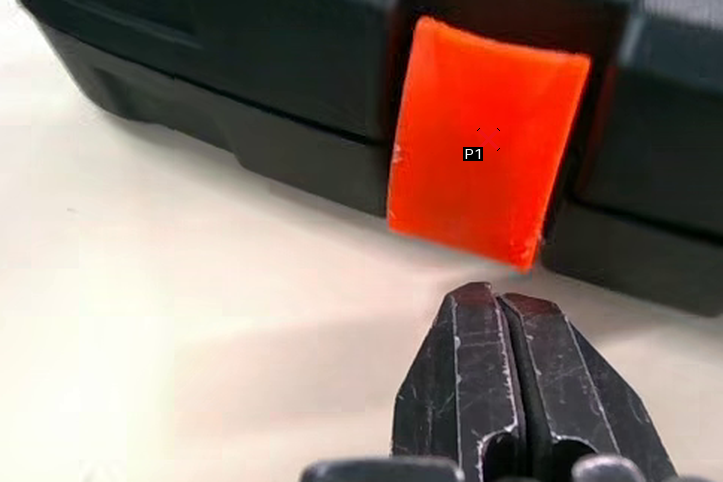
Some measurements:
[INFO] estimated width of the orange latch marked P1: 0.03 m
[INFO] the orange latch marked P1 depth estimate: 0.09 m
